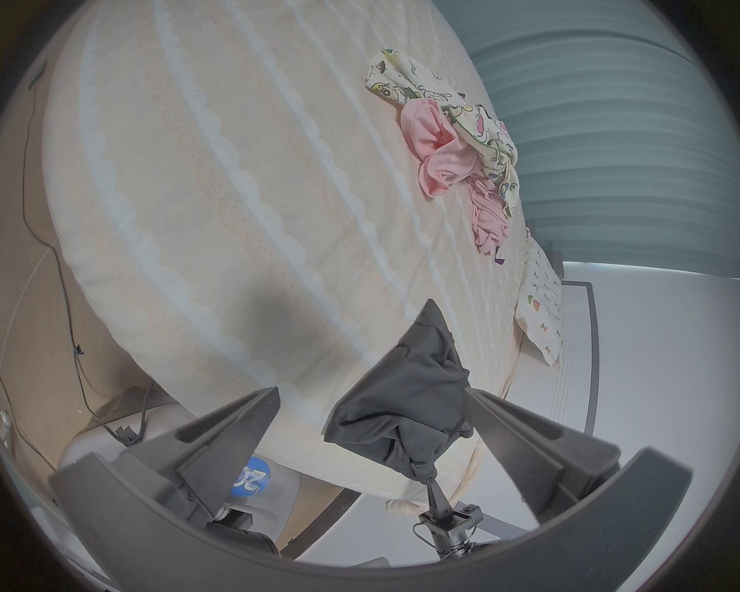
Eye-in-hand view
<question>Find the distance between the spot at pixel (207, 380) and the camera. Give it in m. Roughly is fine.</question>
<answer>0.11 m</answer>
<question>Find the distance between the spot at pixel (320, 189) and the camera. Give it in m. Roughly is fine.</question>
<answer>0.15 m</answer>
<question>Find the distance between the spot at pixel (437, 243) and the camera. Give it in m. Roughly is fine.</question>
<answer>0.28 m</answer>
